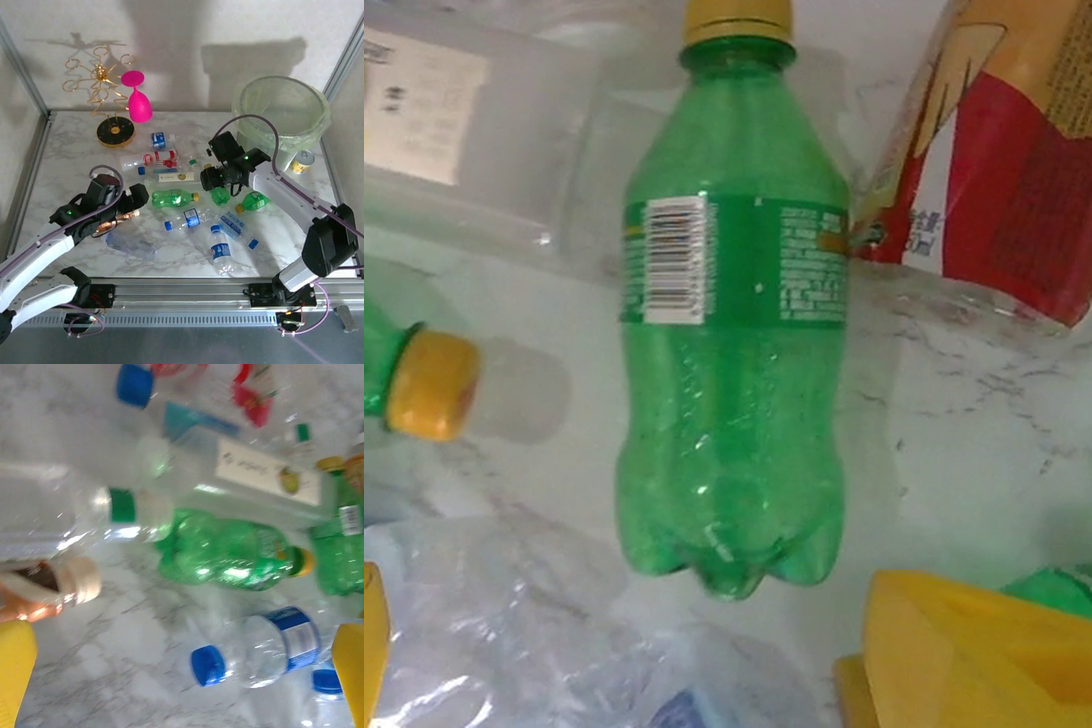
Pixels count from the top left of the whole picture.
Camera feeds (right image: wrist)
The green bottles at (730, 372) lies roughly 9 centimetres from the fingertips.
